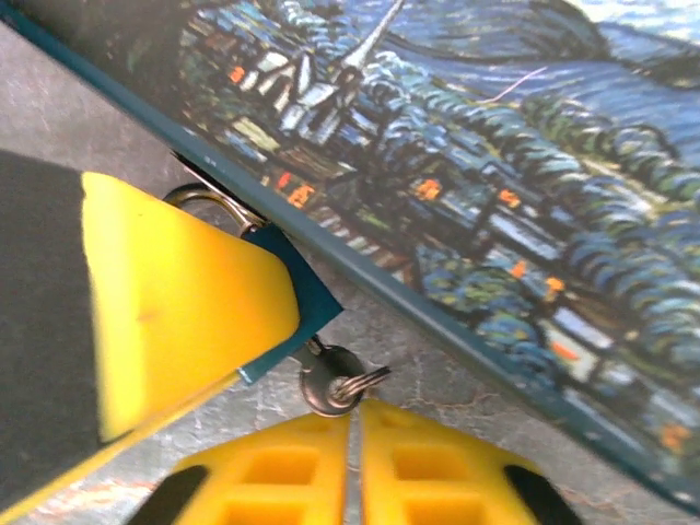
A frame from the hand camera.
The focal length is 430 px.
<question>Need to know if the point at 534,459 is further from the camera than the point at 179,119.
1: No
2: Yes</question>
<answer>2: Yes</answer>
<question>camera distance: the point at 120,135 less than the point at 579,97?
1: Yes
2: No</question>
<answer>2: No</answer>
<question>Between the point at 117,32 and the point at 579,97, how far is it?
1: 14.3 centimeters
2: 7.4 centimeters
3: 53.0 centimeters
4: 27.5 centimeters</question>
<answer>2: 7.4 centimeters</answer>
<question>Calculate the distance from the point at 534,459 to the point at 179,119.
1: 6.0 centimeters
2: 43.6 centimeters
3: 22.5 centimeters
4: 11.6 centimeters</question>
<answer>4: 11.6 centimeters</answer>
<question>Could you estimate how far the point at 117,32 is from the camera?
1: 32.1 centimeters
2: 7.3 centimeters
3: 15.3 centimeters
4: 67.4 centimeters</question>
<answer>2: 7.3 centimeters</answer>
<question>What distance is there between the point at 410,16 and the point at 403,432?
1: 3.1 centimeters
2: 1.4 centimeters
3: 6.7 centimeters</question>
<answer>3: 6.7 centimeters</answer>
<question>Give me the range from the camera to the point at 403,432.
1: 3.5 centimeters
2: 7.5 centimeters
3: 33.6 centimeters
4: 15.9 centimeters</question>
<answer>2: 7.5 centimeters</answer>
